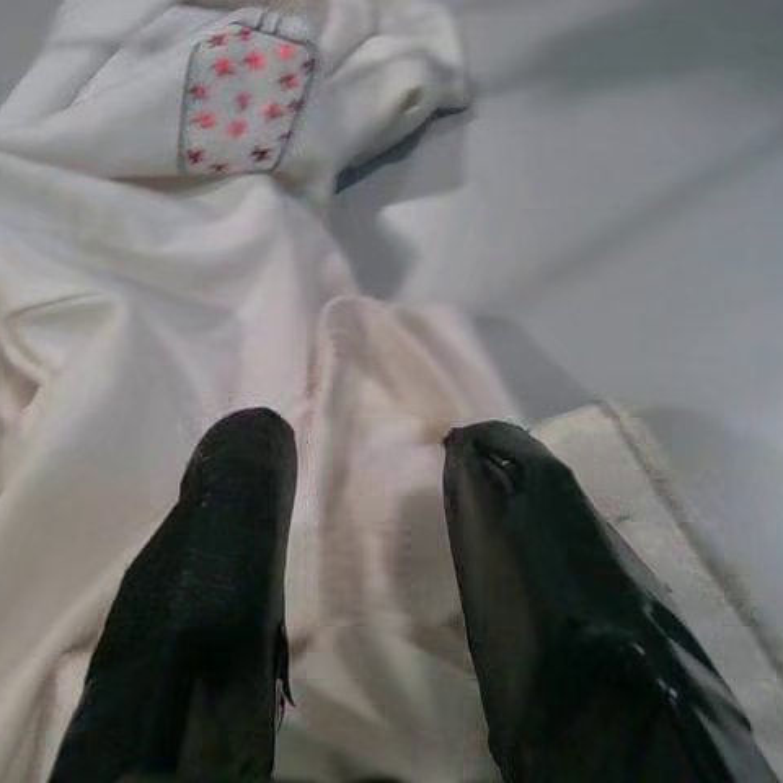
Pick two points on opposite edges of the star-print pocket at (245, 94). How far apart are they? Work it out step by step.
True size: about 3.5 cm
Opposite edges: (183, 90), (307, 98)
Apparent size = sqrt((307 - 183)^2 + (98 - 90)^2) = 124 px
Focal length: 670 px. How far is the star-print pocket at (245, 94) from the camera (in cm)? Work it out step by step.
Depth = focal length * true size / apparent size = 670 * 3.5 / 124 = 18.9 cm
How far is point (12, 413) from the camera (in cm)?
16.1
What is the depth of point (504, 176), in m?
0.21
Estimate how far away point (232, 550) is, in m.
0.07
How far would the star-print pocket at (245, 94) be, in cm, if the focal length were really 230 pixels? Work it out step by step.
Depth = focal length * true size / apparent size = 230 * 3.5 / 124 = 6.5 cm
